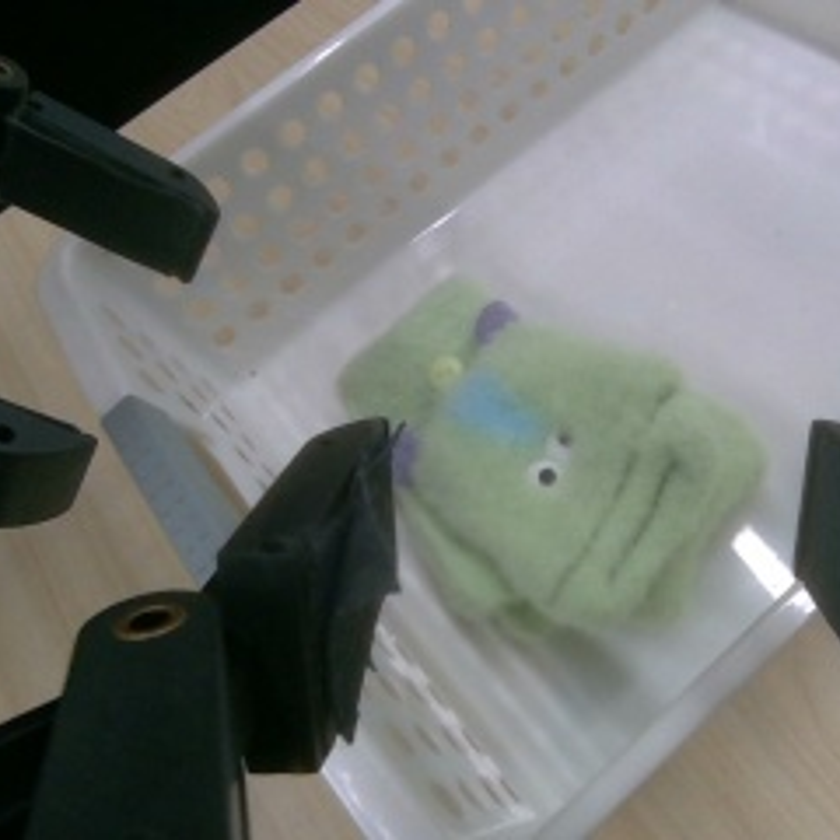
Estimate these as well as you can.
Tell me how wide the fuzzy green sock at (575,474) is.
0.077m
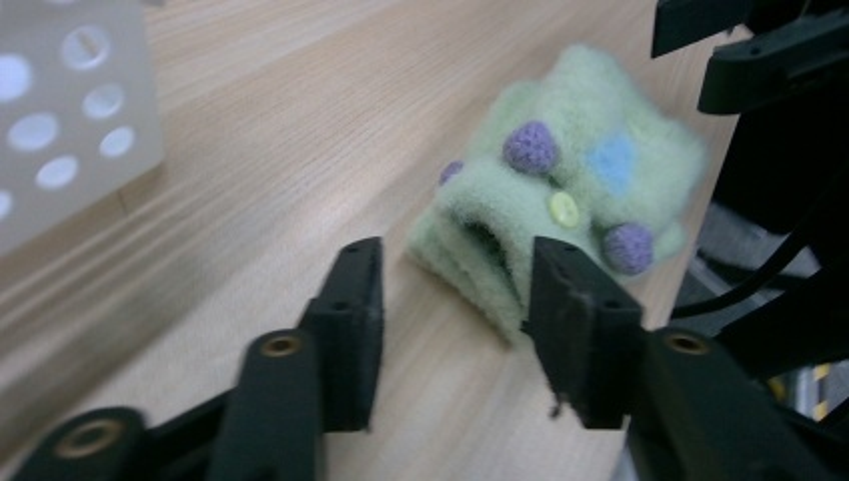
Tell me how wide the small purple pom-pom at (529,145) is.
0.015m
